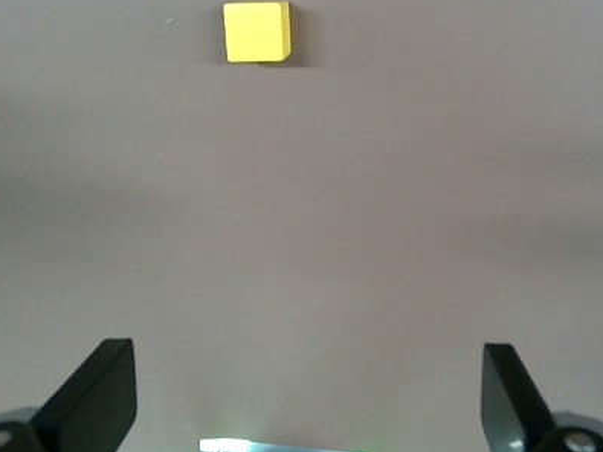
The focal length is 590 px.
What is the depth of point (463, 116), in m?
0.565
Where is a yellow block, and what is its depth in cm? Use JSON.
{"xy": [255, 26], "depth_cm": 50.6}
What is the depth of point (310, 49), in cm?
55.7
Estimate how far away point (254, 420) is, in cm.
67.4
